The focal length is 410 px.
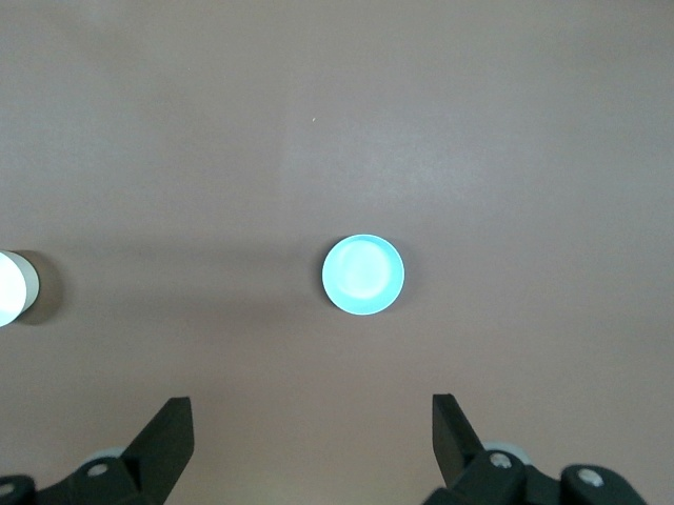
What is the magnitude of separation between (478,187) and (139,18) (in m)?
0.566

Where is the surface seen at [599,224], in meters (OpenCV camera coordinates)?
(0.409, -0.047, 0.635)

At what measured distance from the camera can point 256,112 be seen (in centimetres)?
61.1

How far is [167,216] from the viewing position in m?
0.630

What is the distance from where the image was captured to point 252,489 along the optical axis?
688 millimetres

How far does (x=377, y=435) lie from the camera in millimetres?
677

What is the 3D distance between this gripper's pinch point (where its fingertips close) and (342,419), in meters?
0.553

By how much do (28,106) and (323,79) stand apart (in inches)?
17.58

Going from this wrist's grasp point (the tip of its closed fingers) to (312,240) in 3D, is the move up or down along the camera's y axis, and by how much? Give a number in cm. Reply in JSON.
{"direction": "up", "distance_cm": 8.1}

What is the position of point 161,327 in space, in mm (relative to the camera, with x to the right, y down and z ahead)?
(-286, 118, 651)

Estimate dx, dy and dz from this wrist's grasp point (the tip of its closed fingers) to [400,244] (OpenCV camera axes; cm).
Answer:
(10.6, -7.5, 47.5)

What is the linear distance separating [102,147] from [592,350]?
0.839 metres

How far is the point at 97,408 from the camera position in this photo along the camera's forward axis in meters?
0.664

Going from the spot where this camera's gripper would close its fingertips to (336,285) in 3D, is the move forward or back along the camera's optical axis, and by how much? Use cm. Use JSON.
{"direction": "forward", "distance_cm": 45.5}

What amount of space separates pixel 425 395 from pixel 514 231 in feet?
0.981

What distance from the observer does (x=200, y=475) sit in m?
0.684

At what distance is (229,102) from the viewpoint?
0.609 metres

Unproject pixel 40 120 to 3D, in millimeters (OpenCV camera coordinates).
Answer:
(-453, -203, 611)

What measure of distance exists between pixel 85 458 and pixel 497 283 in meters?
0.737

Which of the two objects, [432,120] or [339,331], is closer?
[432,120]

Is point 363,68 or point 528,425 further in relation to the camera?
point 528,425

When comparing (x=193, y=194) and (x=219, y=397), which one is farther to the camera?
(x=219, y=397)

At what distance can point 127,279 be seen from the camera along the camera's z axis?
0.640m

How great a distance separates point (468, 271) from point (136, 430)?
602 millimetres

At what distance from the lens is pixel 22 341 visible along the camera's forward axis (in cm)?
65.0
